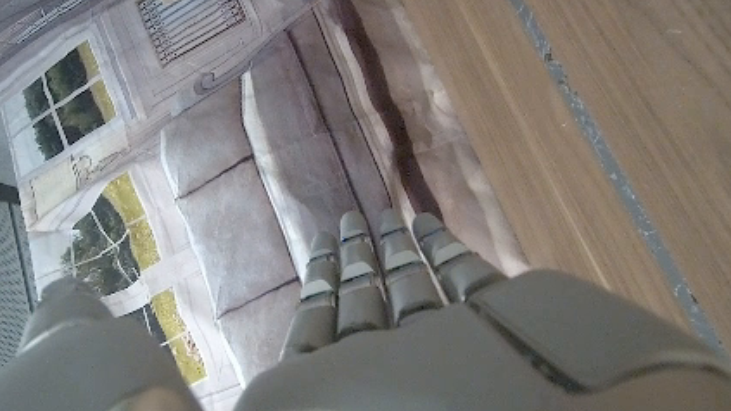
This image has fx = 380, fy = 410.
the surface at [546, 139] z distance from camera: 0.402 m
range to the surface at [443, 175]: 0.604 m
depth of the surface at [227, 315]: 0.545 m
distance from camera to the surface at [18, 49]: 0.766 m
